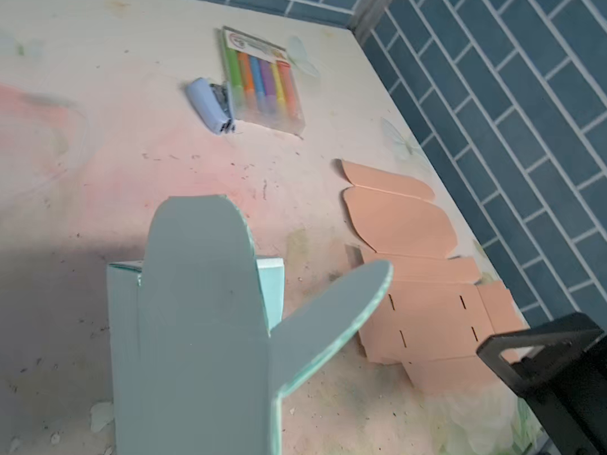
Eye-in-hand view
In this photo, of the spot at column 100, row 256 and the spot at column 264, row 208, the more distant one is the spot at column 264, row 208.
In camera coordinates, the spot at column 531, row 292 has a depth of 27 in.
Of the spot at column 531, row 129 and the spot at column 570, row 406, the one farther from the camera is the spot at column 531, row 129.
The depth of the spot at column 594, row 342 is 10 in.
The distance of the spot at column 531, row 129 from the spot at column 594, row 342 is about 20 in.
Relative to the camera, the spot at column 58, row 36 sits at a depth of 17 in.
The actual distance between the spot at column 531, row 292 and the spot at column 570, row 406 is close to 19 in.
